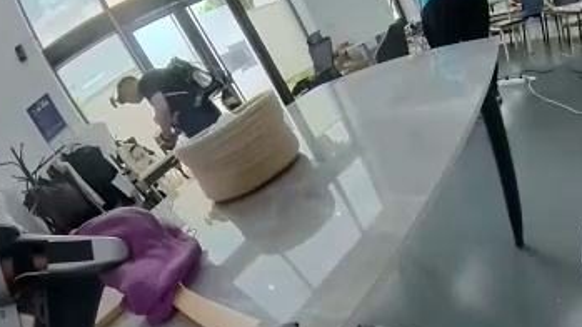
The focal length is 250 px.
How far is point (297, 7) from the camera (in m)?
3.546
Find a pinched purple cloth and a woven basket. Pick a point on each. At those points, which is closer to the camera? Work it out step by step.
Pinched purple cloth: at (164, 257), depth ≈ 21.4 cm
Woven basket: at (249, 145), depth ≈ 27.4 cm
Comparison: 21.4 < 27.4
Answer: pinched purple cloth
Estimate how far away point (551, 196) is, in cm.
90.8
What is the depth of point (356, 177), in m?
0.237
